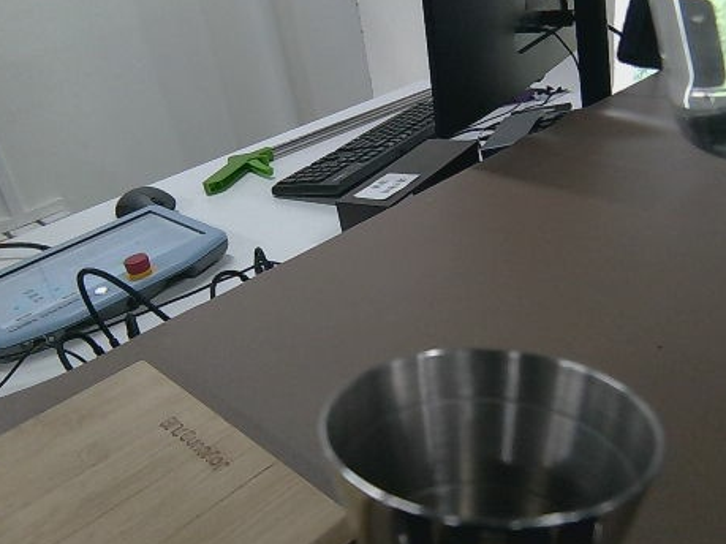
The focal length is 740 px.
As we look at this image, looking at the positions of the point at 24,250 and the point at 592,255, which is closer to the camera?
the point at 592,255

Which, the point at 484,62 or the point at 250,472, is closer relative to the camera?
the point at 250,472

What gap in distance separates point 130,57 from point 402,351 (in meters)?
2.279

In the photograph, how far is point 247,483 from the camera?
0.403 meters

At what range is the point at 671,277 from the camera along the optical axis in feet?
1.765

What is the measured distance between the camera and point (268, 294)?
24.85 inches

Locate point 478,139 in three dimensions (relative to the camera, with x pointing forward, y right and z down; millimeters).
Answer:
(1091, 173, -198)

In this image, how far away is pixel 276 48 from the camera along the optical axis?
2.482 m

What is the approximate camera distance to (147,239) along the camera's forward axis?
100.0 centimetres

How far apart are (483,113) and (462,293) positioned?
374 mm

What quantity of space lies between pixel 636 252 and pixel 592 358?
15.3 centimetres

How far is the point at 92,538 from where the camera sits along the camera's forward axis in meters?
0.389

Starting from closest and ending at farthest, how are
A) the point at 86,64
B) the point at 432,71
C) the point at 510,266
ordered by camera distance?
1. the point at 510,266
2. the point at 432,71
3. the point at 86,64

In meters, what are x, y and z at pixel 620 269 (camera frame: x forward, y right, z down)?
(0.561, 0.201, -0.002)

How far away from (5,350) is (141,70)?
6.294ft

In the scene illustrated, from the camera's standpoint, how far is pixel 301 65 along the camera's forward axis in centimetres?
247.6

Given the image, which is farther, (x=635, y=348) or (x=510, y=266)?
(x=510, y=266)

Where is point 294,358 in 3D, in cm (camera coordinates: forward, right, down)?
(53.5, -4.9, 6.2)

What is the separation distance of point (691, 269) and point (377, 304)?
0.795 ft

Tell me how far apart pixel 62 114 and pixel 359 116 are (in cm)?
136.5

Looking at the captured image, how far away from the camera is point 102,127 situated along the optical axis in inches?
98.59

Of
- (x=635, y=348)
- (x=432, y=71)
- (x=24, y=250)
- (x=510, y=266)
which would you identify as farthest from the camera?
(x=24, y=250)

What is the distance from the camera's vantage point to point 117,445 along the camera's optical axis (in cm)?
45.5
